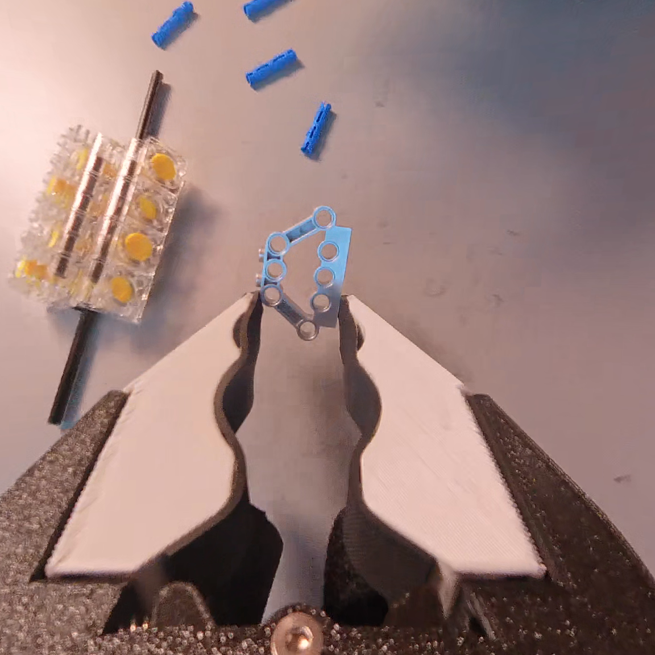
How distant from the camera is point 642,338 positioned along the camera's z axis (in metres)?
0.181

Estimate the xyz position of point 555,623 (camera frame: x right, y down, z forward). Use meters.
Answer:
(0.029, 0.037, 0.057)

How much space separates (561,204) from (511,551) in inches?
6.60

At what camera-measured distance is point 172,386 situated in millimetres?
95

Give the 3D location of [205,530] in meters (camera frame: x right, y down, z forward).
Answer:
(-0.018, 0.030, 0.065)

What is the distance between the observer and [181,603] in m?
0.056

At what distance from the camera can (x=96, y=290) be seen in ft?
0.519

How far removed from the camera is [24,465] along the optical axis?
161 mm

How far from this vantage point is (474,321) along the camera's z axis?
0.181 m

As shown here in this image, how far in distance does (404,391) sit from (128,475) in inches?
2.19

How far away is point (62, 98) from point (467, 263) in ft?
0.614

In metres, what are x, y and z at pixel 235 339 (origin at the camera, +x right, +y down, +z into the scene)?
(-0.023, 0.003, 0.111)

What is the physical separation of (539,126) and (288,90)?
10.9cm

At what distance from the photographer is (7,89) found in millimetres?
200

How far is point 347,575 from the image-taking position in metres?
0.156

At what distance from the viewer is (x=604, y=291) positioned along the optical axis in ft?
0.609
